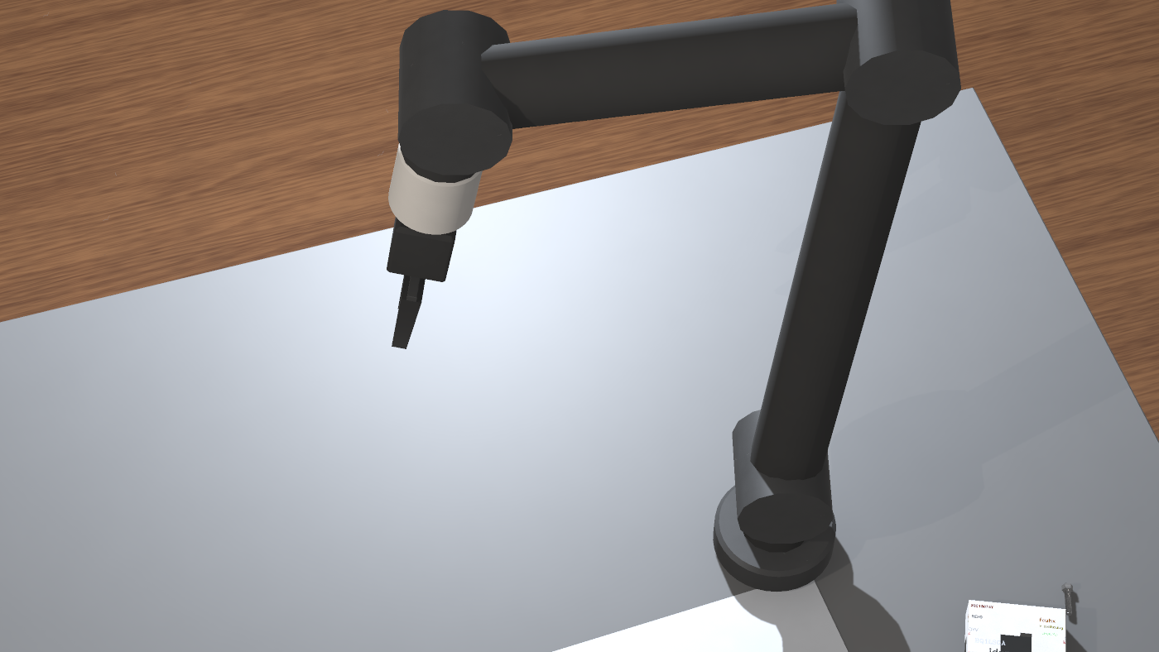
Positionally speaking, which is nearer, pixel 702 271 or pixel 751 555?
pixel 751 555

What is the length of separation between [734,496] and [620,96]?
2.205 ft

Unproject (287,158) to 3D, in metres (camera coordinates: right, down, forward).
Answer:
(-0.398, -0.229, 4.108)

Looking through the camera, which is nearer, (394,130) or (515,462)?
(515,462)

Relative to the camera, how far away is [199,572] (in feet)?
9.37

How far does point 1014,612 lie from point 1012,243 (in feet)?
1.51

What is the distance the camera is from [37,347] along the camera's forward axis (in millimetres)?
3005

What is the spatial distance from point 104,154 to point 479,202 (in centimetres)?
51.8

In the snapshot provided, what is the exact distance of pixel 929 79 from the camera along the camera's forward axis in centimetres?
226.8

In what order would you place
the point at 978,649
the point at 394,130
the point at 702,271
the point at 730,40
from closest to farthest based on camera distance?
the point at 730,40
the point at 978,649
the point at 702,271
the point at 394,130

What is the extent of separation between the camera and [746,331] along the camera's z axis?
9.960ft

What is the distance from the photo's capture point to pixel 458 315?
304.0 cm

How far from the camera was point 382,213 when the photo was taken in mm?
4056

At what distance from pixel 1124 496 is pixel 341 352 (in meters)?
0.79

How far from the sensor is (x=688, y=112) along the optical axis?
4.17m

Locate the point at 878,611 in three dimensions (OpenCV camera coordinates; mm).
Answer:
(283, 270, 2846)

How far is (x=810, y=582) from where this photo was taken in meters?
2.86

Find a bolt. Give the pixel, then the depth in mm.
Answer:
[1067,592], 2856 mm
